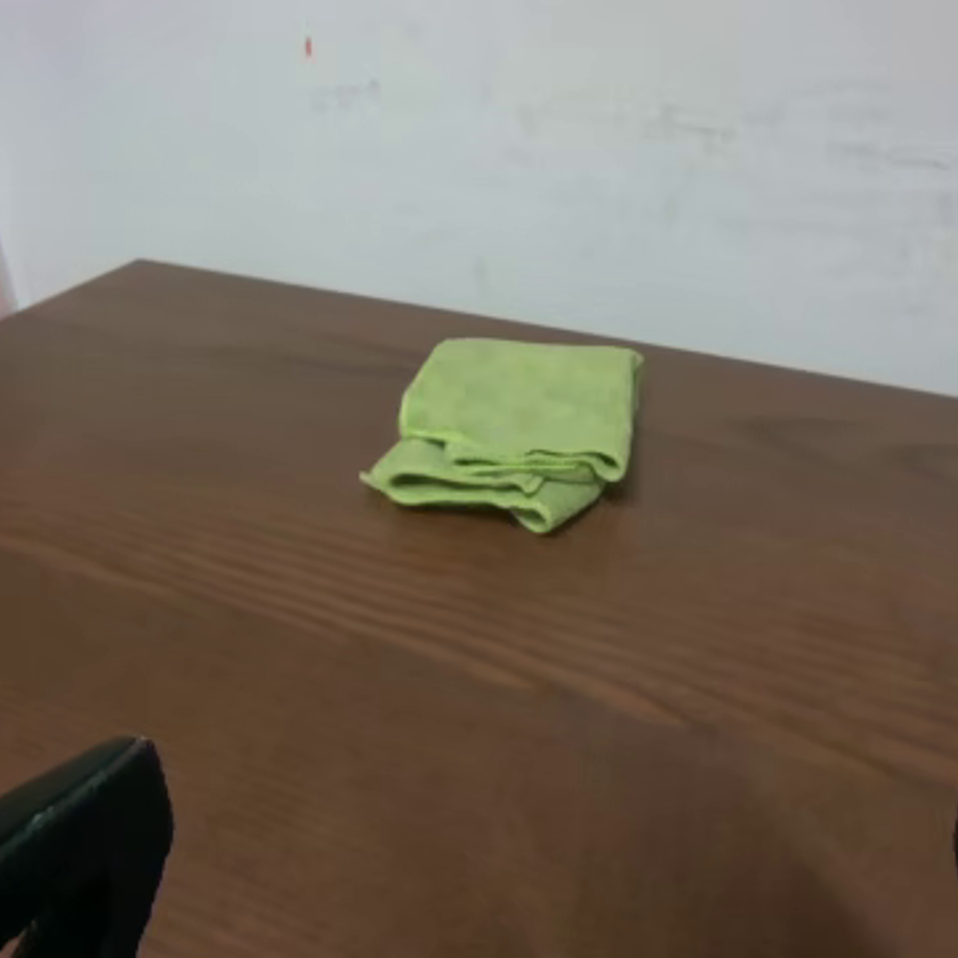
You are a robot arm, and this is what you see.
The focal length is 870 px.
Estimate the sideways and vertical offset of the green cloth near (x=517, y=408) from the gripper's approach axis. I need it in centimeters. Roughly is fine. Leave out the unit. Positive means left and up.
+2, -9
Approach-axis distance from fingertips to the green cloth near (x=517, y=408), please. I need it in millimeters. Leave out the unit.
351
